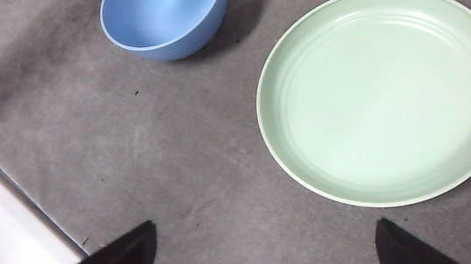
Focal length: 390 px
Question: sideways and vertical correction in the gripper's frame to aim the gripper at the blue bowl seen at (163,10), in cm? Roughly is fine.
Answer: 12 cm to the left, 4 cm up.

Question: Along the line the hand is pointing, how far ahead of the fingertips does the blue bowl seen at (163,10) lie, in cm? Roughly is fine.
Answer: 37 cm.

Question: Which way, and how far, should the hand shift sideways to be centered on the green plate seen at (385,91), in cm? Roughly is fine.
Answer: 10 cm to the right.

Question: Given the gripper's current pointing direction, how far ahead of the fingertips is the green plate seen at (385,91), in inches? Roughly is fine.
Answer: 9 in.

